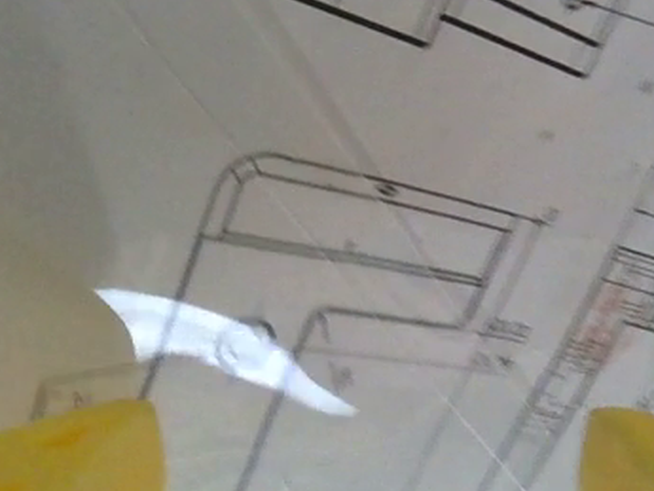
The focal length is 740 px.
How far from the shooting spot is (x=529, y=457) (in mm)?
139

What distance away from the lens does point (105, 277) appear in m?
0.09

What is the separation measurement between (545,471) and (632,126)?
7.0 centimetres

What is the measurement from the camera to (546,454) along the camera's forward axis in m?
0.14

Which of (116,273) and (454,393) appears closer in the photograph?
(116,273)

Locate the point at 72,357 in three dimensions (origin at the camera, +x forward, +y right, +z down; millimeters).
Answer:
(92, -31, 13)

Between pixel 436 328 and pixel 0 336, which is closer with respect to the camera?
pixel 0 336

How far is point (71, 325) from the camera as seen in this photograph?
90 mm

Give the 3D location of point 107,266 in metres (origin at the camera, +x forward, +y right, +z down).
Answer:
(0.088, -0.025, 0.002)

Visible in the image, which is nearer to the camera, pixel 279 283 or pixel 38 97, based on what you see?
pixel 38 97

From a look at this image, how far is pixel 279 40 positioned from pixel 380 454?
70 mm

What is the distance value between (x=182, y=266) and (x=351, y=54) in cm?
3.3

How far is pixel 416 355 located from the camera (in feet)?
0.38

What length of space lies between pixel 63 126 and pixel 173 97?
0.01m

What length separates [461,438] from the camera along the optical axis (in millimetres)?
128

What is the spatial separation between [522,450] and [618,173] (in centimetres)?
5.5

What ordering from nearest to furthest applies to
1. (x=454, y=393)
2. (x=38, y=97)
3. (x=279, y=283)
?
(x=38, y=97), (x=279, y=283), (x=454, y=393)

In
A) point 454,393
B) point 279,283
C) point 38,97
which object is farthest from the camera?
point 454,393

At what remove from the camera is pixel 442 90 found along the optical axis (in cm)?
9.4

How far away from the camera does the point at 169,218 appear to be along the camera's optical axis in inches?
3.46

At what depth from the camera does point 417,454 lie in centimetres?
12.5

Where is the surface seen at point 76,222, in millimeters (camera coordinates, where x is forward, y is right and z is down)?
(84, -28, -3)

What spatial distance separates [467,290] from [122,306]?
0.05 meters
